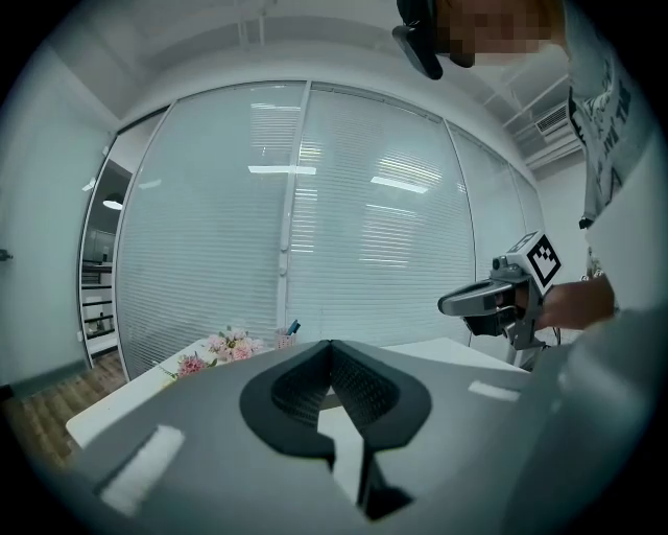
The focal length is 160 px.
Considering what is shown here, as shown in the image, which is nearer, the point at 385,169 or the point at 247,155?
the point at 247,155

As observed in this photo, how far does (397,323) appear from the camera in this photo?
69.8 centimetres

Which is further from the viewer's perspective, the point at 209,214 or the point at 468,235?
the point at 468,235

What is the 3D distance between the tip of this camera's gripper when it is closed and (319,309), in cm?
56.5

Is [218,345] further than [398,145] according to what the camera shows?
No

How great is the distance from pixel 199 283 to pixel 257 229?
0.362 m

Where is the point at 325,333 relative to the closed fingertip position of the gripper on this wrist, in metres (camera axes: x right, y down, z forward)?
(-0.030, 0.247, 0.541)

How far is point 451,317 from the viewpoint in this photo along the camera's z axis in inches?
29.46

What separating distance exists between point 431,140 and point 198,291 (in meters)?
1.674

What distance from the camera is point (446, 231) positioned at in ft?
2.553

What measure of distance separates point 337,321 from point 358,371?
0.616 meters

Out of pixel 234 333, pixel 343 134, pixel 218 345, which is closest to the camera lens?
pixel 218 345

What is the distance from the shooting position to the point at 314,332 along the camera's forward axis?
0.646 meters

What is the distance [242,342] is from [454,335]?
1.085 meters

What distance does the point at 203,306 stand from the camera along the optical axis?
0.579 metres

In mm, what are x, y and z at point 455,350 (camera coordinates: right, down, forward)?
(563, 385, 543)

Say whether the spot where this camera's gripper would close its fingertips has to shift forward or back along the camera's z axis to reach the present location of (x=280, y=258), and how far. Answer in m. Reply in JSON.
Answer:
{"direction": "forward", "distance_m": 0.513}

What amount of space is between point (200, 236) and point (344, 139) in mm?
884

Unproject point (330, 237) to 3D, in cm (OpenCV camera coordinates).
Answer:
(0.1, -12.0, 67.9)

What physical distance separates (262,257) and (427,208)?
2.905ft

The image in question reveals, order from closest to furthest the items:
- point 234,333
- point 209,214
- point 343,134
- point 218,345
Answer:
1. point 218,345
2. point 234,333
3. point 209,214
4. point 343,134

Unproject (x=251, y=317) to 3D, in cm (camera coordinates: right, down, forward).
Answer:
(-33.6, 22.2, 60.9)

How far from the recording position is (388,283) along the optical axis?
70.5 centimetres

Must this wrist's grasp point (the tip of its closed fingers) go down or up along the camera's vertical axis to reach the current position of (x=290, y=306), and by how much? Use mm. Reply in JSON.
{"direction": "down", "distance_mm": 122}

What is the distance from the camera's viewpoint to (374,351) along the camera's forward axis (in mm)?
91

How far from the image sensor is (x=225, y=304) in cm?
59.6

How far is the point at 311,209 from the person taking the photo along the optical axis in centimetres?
67.5
